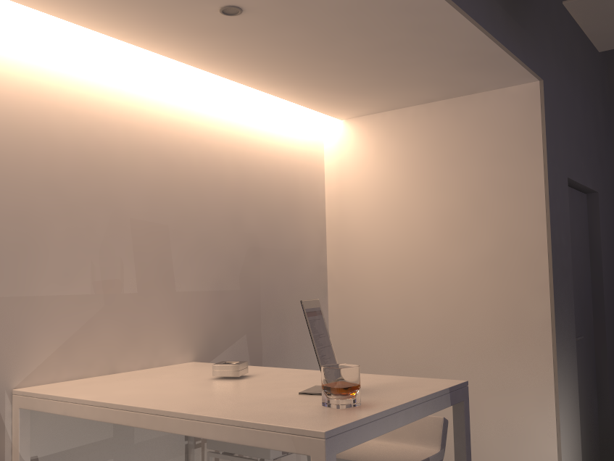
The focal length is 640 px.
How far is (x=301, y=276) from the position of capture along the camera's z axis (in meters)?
4.19

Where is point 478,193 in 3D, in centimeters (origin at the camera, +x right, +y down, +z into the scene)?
(102, -22, 385)

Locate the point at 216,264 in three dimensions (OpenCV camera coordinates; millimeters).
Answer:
(-501, 187, 3544)

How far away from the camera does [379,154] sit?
14.0 ft

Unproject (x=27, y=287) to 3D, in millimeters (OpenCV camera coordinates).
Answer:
(-1147, 233, 2624)

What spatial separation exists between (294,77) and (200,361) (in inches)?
63.2

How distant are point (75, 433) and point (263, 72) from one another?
1.99m

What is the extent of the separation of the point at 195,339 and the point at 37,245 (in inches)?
40.1

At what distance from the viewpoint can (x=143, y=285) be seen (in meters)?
3.12

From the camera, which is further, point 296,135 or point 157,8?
point 296,135

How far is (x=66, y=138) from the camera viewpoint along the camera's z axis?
111 inches

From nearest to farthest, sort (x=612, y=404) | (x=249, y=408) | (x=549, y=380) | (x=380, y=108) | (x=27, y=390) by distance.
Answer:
1. (x=249, y=408)
2. (x=27, y=390)
3. (x=549, y=380)
4. (x=380, y=108)
5. (x=612, y=404)

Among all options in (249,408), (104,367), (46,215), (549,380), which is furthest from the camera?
(549,380)

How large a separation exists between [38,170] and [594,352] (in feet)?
12.9

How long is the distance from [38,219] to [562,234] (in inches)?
113

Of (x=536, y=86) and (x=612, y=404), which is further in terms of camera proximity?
(x=612, y=404)

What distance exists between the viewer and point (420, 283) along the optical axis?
4029mm

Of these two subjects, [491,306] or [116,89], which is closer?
[116,89]

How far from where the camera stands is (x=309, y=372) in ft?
9.25

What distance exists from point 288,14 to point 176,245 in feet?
4.26

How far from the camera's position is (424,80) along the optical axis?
11.8 ft

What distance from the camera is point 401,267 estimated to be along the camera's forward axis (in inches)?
162

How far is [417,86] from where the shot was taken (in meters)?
3.72
